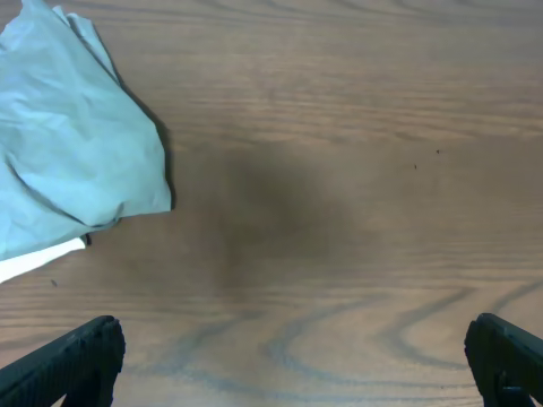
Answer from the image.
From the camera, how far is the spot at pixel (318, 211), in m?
0.391
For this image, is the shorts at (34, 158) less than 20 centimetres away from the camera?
no
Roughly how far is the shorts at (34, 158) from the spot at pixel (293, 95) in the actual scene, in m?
0.278
